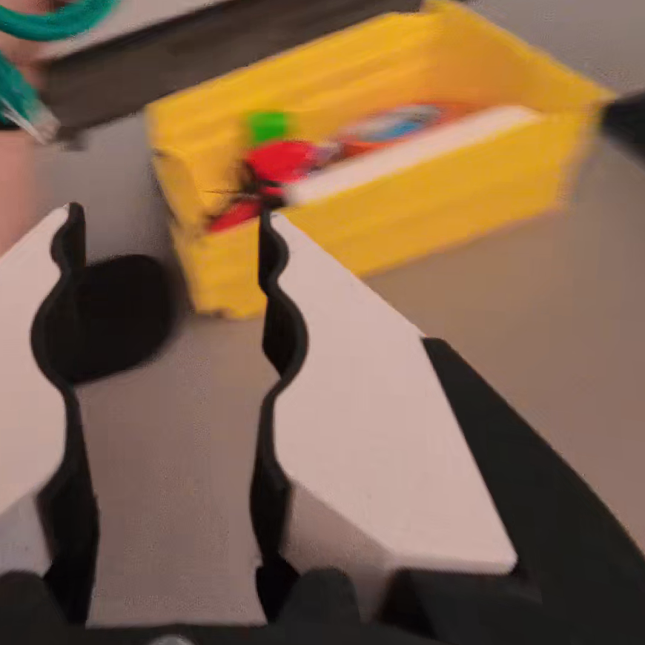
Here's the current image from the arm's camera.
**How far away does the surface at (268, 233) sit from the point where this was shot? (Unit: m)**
Its depth is about 0.122 m.

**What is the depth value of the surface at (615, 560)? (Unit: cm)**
Roughly 7.5 cm.

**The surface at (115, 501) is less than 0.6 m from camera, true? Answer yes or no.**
Yes

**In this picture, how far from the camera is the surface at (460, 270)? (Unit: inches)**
It's roughly 19.0 in from the lens.

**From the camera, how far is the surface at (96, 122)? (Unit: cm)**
I'd say 217.1 cm.

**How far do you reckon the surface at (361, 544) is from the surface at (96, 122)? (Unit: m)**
Straight line: 2.429 m.

